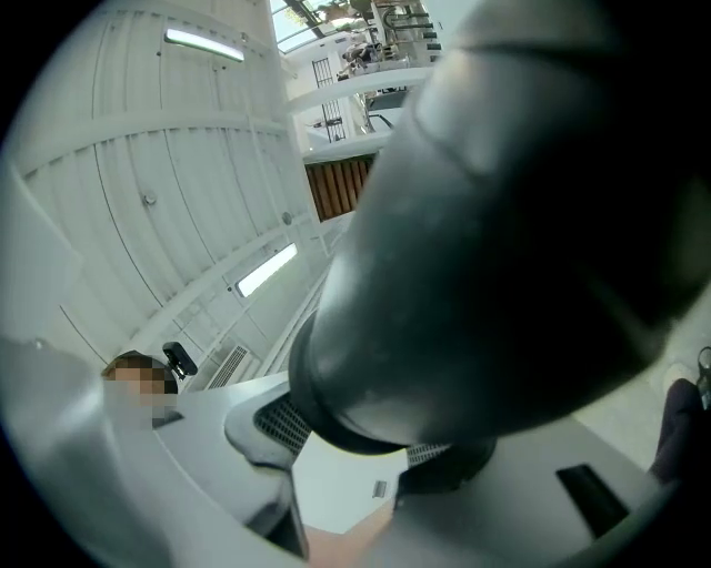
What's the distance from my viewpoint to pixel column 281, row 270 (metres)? 2.419
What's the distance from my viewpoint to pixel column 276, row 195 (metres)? 2.431
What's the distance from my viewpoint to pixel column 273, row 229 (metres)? 2.417
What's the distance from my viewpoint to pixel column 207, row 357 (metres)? 1.353
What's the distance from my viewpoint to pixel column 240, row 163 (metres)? 1.687
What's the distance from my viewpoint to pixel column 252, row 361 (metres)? 1.743
